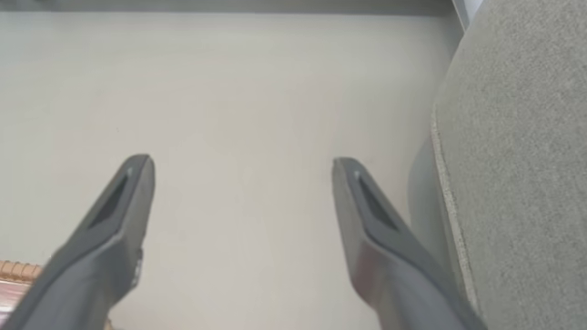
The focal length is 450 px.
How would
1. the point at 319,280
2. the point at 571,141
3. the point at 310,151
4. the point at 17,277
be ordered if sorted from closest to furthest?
the point at 571,141 < the point at 17,277 < the point at 319,280 < the point at 310,151

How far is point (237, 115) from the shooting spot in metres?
0.51

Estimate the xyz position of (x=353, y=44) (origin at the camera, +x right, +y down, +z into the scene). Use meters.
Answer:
(0.076, -0.155, 0.580)

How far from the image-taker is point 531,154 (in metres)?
0.23

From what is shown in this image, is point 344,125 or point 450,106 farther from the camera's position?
point 344,125

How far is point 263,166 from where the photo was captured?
472 mm

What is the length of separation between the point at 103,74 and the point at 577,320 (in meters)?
0.52

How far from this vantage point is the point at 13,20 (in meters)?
0.58

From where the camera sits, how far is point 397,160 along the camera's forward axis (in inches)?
19.23

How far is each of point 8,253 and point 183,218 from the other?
6.79 inches

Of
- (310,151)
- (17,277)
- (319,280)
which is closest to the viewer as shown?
(17,277)

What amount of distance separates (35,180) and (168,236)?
164 millimetres

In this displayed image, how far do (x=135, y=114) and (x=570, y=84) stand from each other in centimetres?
42.0

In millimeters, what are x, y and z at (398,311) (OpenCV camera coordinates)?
(17, 24, 78)

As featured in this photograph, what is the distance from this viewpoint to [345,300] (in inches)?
15.96

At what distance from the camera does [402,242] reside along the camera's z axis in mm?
88

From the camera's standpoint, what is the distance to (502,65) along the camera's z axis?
10.43 inches

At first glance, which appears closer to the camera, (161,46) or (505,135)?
(505,135)

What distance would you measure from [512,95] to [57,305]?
0.25 metres

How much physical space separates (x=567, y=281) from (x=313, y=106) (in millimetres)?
348

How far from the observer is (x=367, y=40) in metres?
0.58

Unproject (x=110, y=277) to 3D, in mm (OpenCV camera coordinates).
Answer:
(-34, 21, 80)
